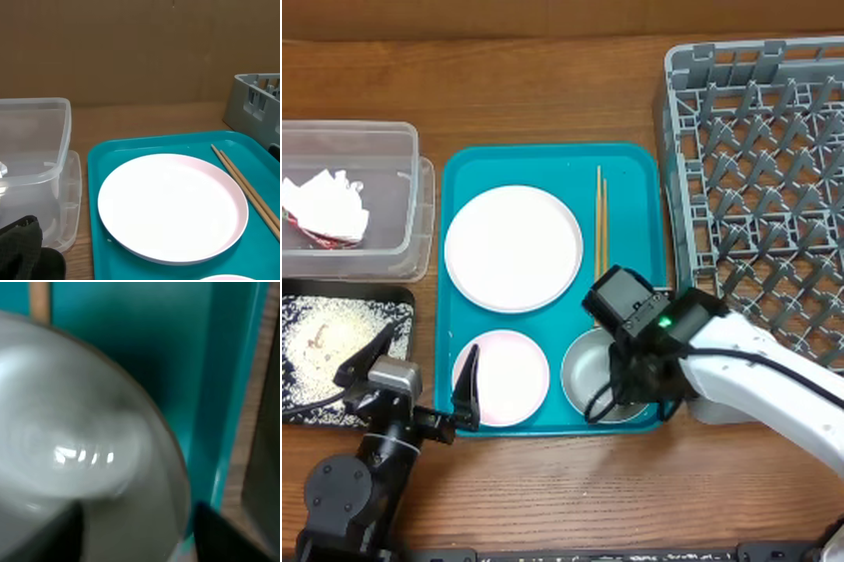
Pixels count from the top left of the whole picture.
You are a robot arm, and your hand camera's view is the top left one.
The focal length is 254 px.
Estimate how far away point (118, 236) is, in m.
0.28
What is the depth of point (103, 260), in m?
0.26
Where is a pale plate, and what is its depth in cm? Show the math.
Location: (173, 206)
Opposite edges: (98, 209), (248, 209)
Apparent size = 248 - 98 = 150 px
True size ~ 18.2 cm
Depth = focal length * true size / apparent size = 254 * 18.2 / 150 = 30.8 cm
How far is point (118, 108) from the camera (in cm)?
59.8
